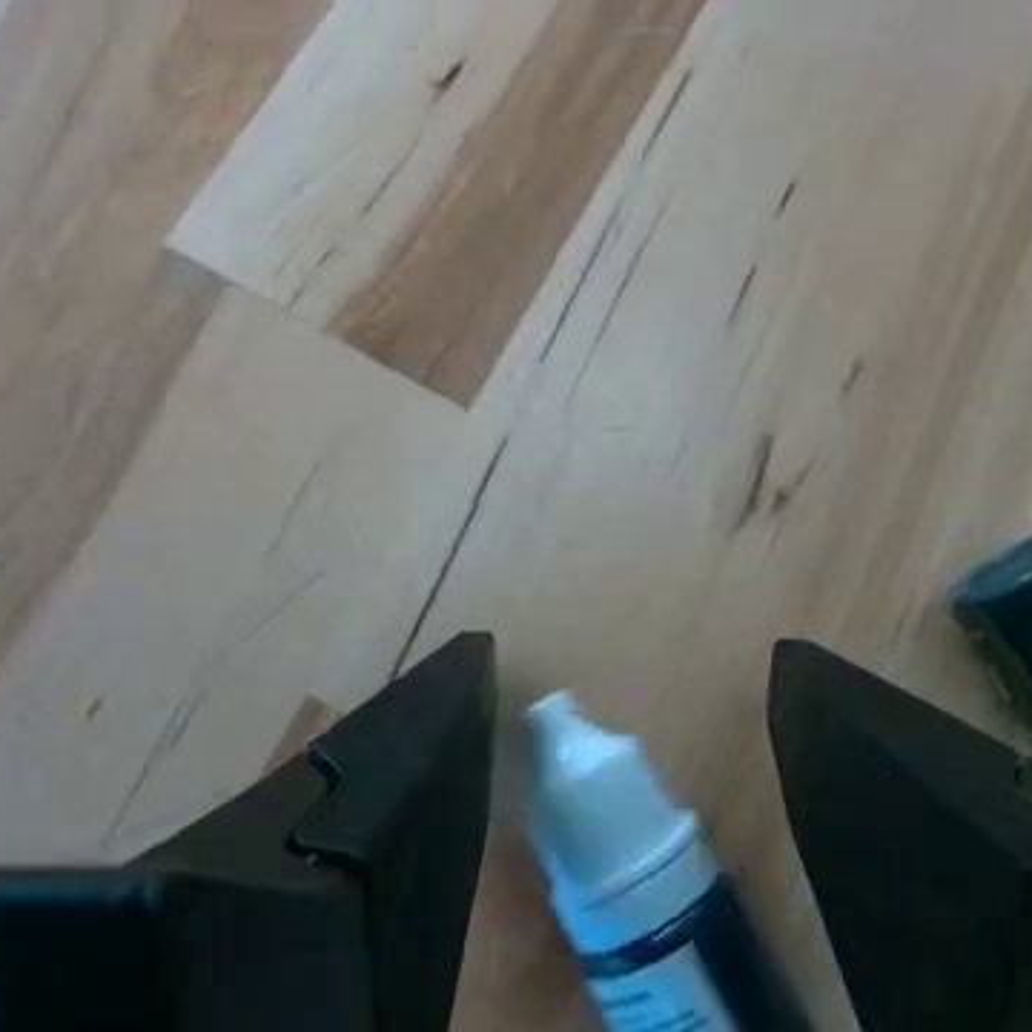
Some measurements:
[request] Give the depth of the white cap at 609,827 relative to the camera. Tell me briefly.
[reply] About 99 millimeters.
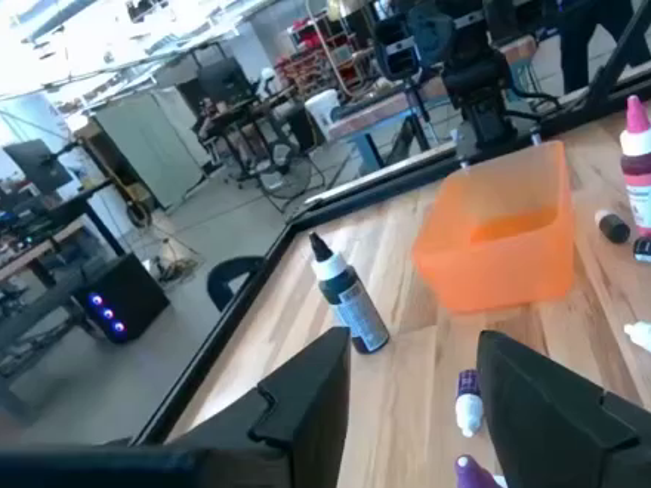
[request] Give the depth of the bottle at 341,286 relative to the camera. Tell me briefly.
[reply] About 406 millimeters.
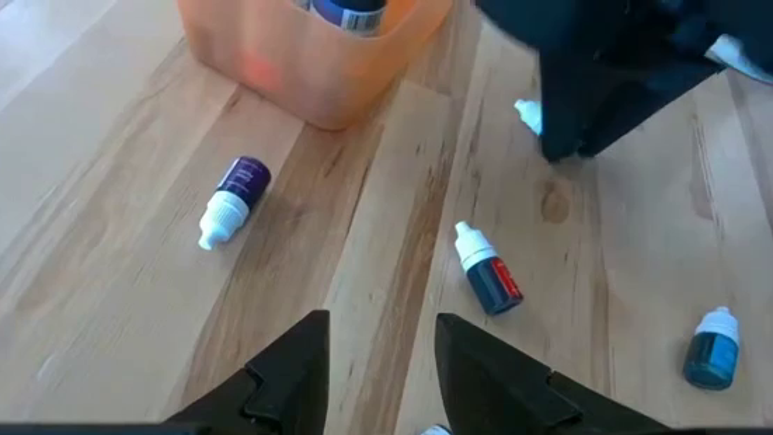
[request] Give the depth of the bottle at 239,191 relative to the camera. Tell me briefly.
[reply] About 206 millimeters.
